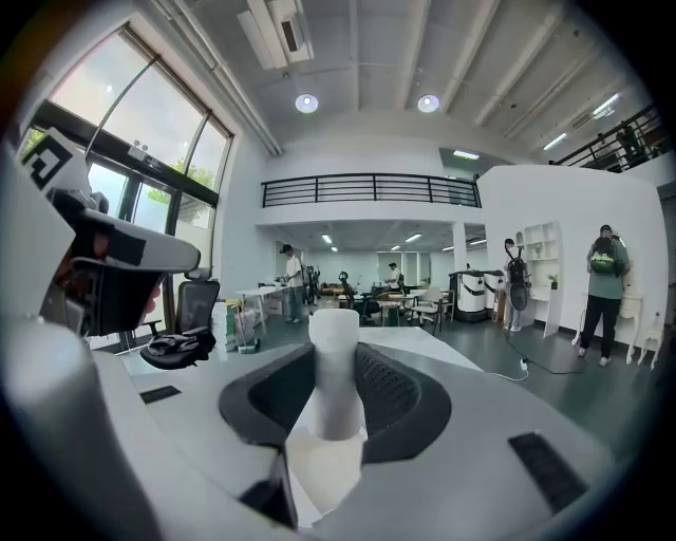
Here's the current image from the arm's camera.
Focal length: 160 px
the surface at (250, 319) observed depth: 2.34 meters.
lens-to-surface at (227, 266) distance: 3.15 meters.
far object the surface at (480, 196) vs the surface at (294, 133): The surface at (294, 133).
